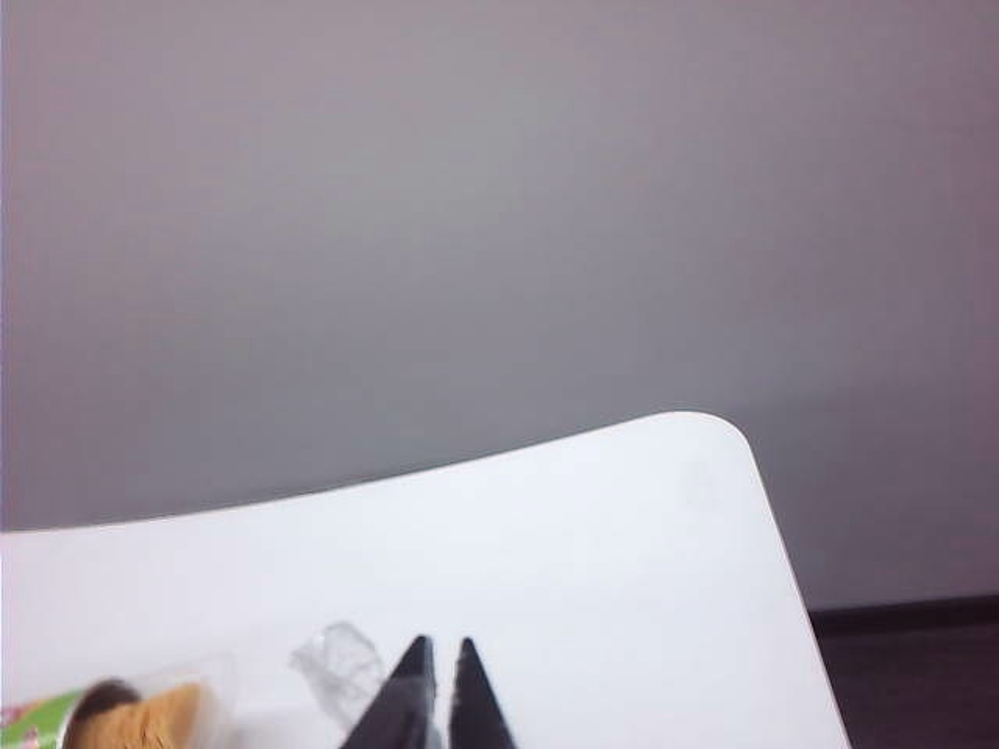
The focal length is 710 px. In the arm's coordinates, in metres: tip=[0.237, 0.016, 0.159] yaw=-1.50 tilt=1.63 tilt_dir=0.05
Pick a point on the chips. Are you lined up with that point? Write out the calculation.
Chips: at (149, 721)
Spot straight below the gripper: below the picture
Gap right in the picture: about -0.210 m
Gap up in the picture: about 0.142 m
Picture right, in the arm's axes = (cos(yaw), sin(yaw)) = (cos(-1.50), sin(-1.50)) = (0.071, -0.997)
Picture up, in the arm's axes = (-sin(yaw), cos(yaw)) = (0.997, 0.071)
Move = gap right * picture right + gap up * picture up = -0.210 * (0.071, -0.997) + 0.142 * (0.997, 0.071) = (0.127, 0.219) m
Goal = tip + move = (0.237, 0.016) + (0.127, 0.219) = (0.364, 0.235) m
Length of the move = sqrt(0.127^2 + 0.219^2) = 0.253 m
Lined up (within 0.02 m)? 0.253 >= 0.02, so no
